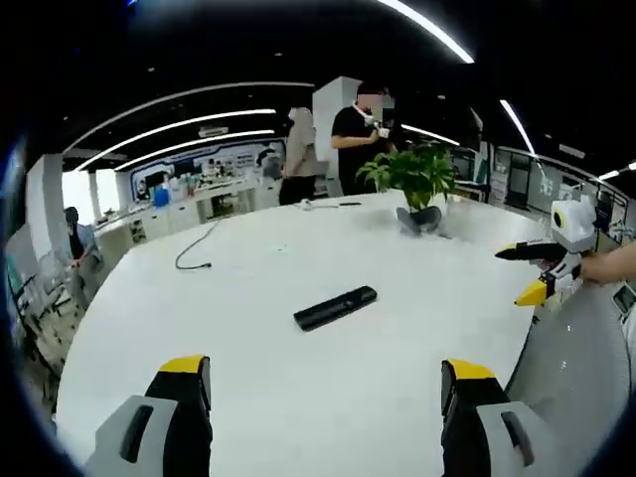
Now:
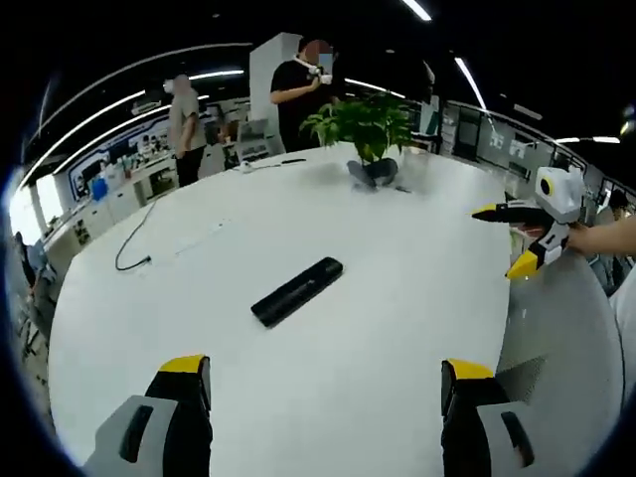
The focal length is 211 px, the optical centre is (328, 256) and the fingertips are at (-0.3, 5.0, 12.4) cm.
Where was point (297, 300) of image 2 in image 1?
[333, 315]
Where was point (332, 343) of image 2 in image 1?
[355, 351]
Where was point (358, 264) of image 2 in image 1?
[391, 293]
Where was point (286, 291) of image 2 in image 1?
[326, 306]
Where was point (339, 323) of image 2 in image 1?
[365, 337]
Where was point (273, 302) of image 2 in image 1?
[314, 312]
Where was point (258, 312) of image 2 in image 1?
[299, 318]
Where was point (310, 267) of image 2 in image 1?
[350, 291]
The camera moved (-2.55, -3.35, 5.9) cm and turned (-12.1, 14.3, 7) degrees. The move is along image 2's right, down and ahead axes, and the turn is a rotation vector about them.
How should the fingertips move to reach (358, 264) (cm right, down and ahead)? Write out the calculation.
Same point in image 1: (391, 293)
Lens distortion: too large to triangulate
Estimated depth ≈ 34.7 cm
Right of the camera = (x − centre x) × depth ÷ focal length = (358 − 328) × 34.7 ÷ 211 = 4.9 cm
Down from the camera = (y − centre y) × depth ÷ focal length = (264 − 256) × 34.7 ÷ 211 = 1.3 cm
Offset = (right, down, depth) − fingertips = (4.9, 1.3, 34.7) − (-0.3, 5.0, 12.4) = (5.2, -3.7, 22.3) cm
Between the fingers? no
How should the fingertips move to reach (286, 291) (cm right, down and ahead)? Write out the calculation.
Same point in image 1: (326, 306)
Lens distortion: small
Corrected for the turn = (326, 306) rotated by (12.1, -14.3, -7) degrees = (276, 264)
Disparity in y = 264 − 291 = -27 px
Pixels from centre = 264 − 256 = 8 px
Depth = (focal length × move down − pixels from centre × move ahead) ÷ disparity = (211 × (-3.35) − 8 × 5.9) ÷ (-27) = (-706.85 − 47.2) ÷ (-27) = -754.05 ÷ (-27) = 27.9 cm
Right of the camera ≈ -5.8 cm
Down from the camera ≈ 4.7 cm
Offset = (right, down, depth) − fingertips = (-5.8, 4.7, 27.9) − (-0.3, 5.0, 12.4) = (-5.5, -0.3, 15.5) cm
Between the fingers? no
